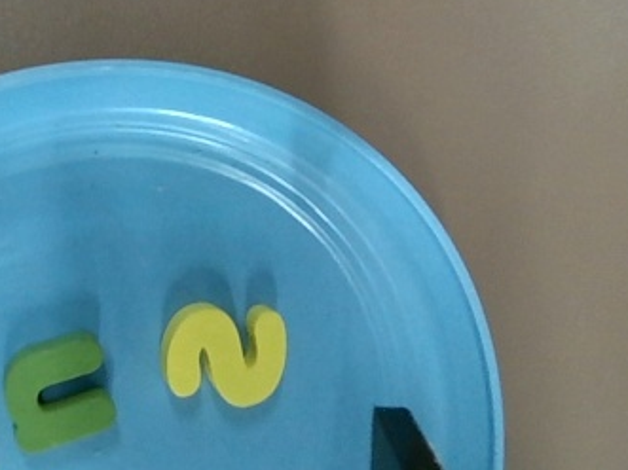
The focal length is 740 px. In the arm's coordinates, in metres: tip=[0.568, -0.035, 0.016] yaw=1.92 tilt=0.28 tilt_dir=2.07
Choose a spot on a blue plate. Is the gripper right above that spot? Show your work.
Blue plate: pixel (126, 175)
Going straight down, the gripper lands at: (146, 396)
Offset right in the image ≈ -0.003 m
Offset up in the image ≈ 0.055 m
Image right, in the arm's axes = (cos(yaw), sin(yaw)) = (cos(1.92), sin(1.92)) = (-0.342, 0.940)
Image up, in the arm's axes = (-sin(yaw), cos(yaw)) = (-0.940, -0.342)
Move = offset right · image right + offset up · image up = -0.003 · (-0.342, 0.940) + 0.055 · (-0.940, -0.342) = (-0.051, -0.022) m
Target = tip + move = (0.568, -0.035) + (-0.051, -0.022) = (0.517, -0.057) m
Length of the move = √((-0.051)² + (-0.022)²) = 0.056 m
Lined up (within 0.02 m)? 0.056 ≥ 0.02, so no
